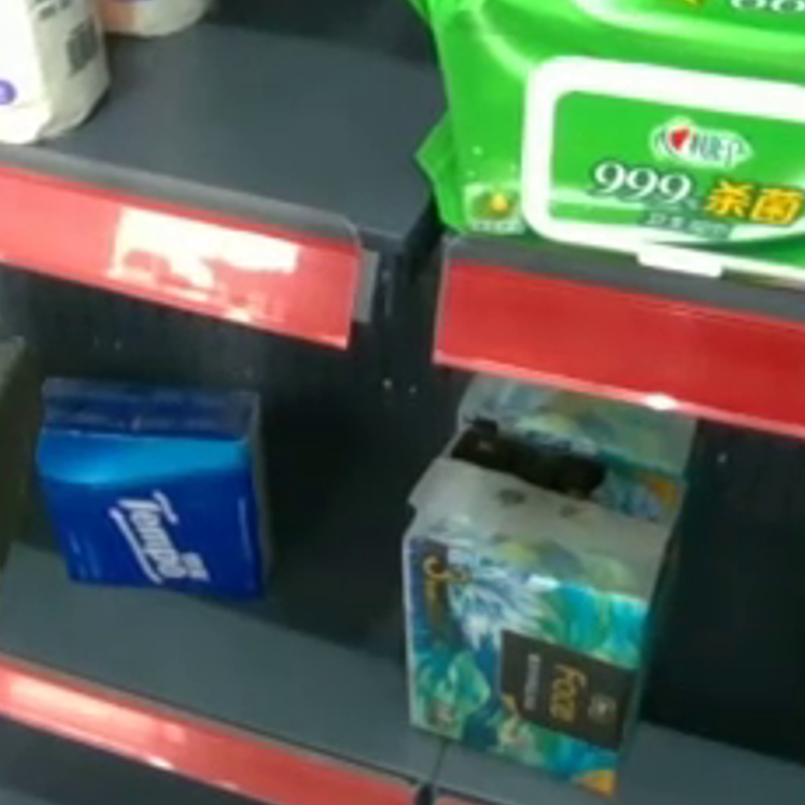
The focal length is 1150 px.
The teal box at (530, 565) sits 58 cm from the camera.
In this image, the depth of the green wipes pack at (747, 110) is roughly 35 cm.
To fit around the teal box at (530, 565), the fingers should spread 13 cm.
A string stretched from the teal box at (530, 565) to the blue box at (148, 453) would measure 27 cm.
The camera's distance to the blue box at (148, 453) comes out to 73 cm.
